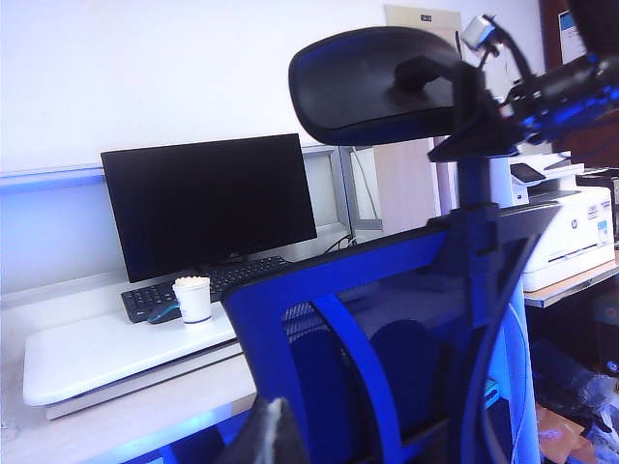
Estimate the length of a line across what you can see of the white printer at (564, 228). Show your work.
Actual size ≈ 31.5 cm
Edge pixels: (556, 154), (570, 275)
Size in the image = √((570 − 556)² + (275 − 154)²) = 122 px
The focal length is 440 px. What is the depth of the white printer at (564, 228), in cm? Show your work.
Distance from the camera = focal length × actual size ÷ size in the image = 440 × 31.5 ÷ 122 = 113.6 cm
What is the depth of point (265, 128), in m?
1.359
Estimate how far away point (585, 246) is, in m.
1.160
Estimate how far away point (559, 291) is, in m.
1.066
